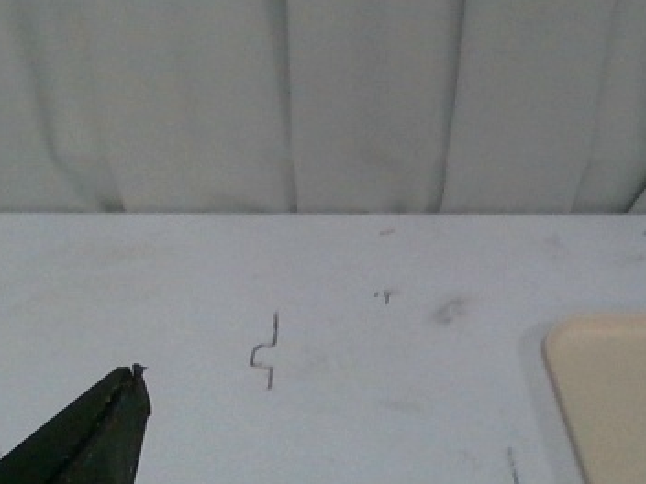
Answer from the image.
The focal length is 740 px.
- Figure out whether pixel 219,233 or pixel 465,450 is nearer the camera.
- pixel 465,450
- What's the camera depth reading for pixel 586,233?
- 58.3 centimetres
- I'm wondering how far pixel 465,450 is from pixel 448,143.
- 24.5 centimetres
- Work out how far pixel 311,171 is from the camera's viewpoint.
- 58.2 centimetres
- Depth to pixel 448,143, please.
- 56.0 centimetres
